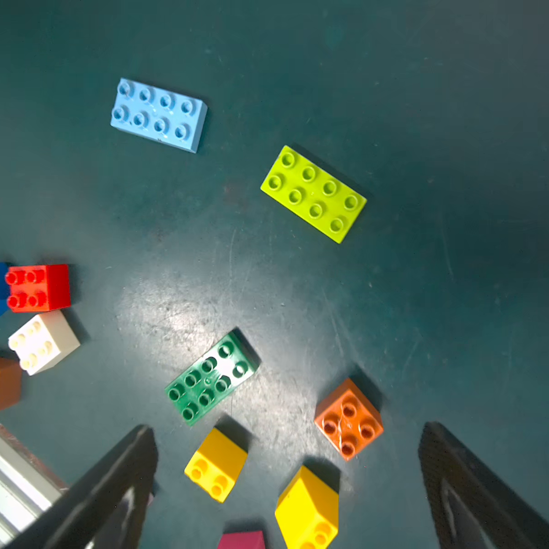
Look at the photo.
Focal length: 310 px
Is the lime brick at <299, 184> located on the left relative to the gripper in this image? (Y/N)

N.

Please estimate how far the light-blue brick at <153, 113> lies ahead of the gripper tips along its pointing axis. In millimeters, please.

Roughly 179 mm.

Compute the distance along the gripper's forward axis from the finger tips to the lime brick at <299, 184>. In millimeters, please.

Roughly 144 mm.

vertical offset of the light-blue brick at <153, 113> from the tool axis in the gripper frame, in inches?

Up 3.3 in.

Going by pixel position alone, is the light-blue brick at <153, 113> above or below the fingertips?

Above.

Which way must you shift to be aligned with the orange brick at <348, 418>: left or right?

Right.

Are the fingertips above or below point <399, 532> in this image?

Above.

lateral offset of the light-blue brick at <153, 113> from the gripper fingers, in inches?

Left 3.6 in.

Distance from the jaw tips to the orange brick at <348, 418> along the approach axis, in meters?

Roughly 0.073 m.

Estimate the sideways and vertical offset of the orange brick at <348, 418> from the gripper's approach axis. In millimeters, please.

Right 42 mm, down 76 mm.

